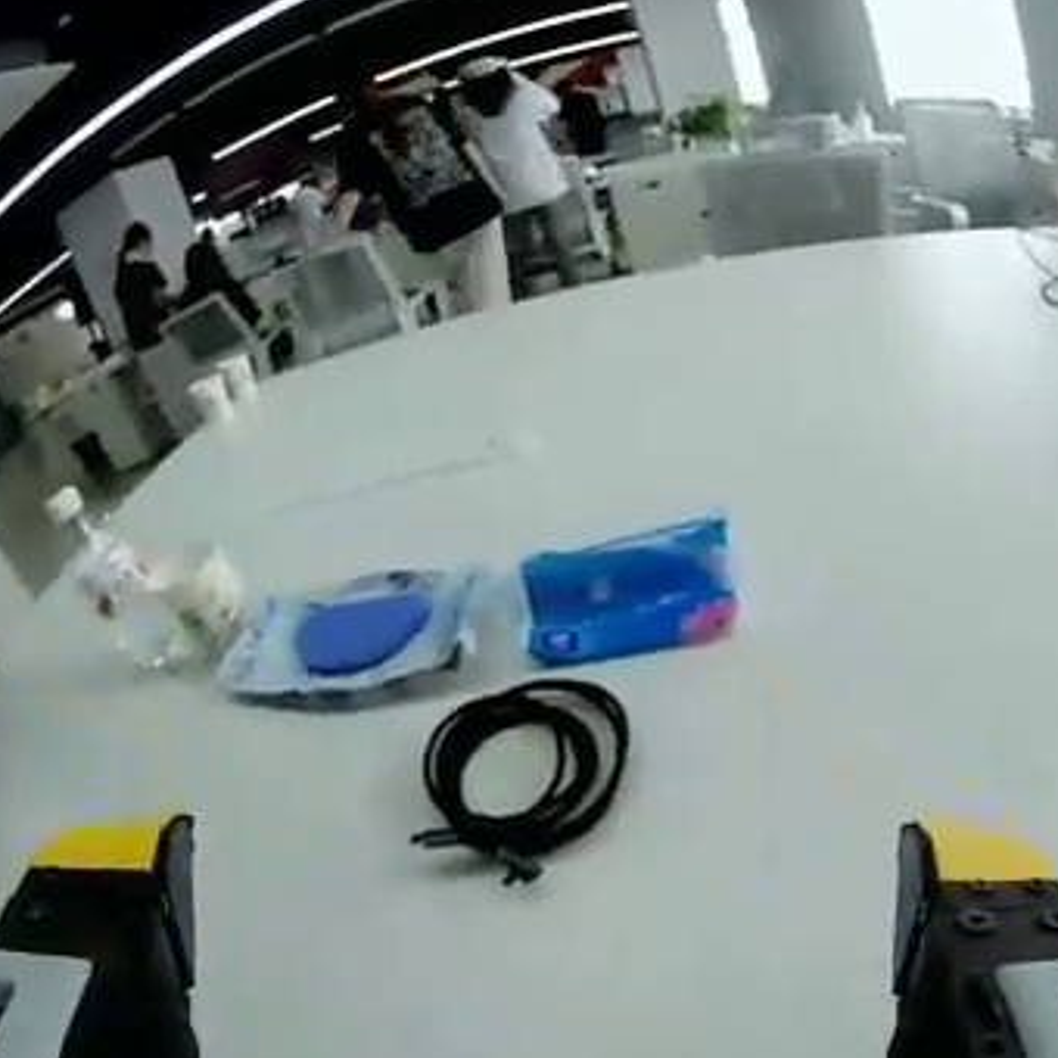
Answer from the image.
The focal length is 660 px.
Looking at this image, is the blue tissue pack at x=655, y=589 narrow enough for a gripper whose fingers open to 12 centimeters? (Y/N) Y
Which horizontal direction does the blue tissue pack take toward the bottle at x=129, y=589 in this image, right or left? left
